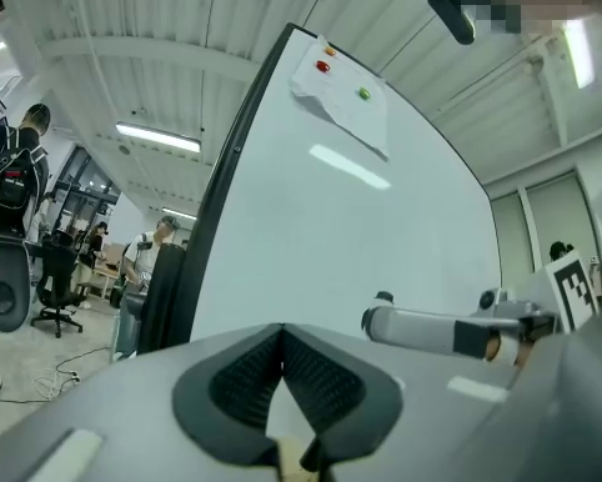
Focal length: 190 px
> Tell me which of point <175, 135> and point <302, 289> sits nearer to the lens.
(A) point <302, 289>
(B) point <175, 135>
(A) point <302, 289>
> Which is the more distant of point <224, 330> and point <425, 89>?
(A) point <224, 330>
(B) point <425, 89>
(B) point <425, 89>
> Is it the case that point <302, 265> lies farther from the camera than point <307, 88>?
(A) No
(B) Yes
(A) No
> How far do you reckon point <425, 89> is from point <224, 330>?
(A) 201 centimetres
(B) 313 centimetres
(A) 201 centimetres
> How far does point <259, 184> lie from the point of view of this shot?
(A) 18 centimetres
(B) 9 centimetres
(C) 5 centimetres
(A) 18 centimetres
> I'm wondering how far point <175, 135> is from point <259, 184>.
(A) 672 centimetres
(B) 389 centimetres
(C) 1161 centimetres
(D) 225 centimetres
(D) 225 centimetres
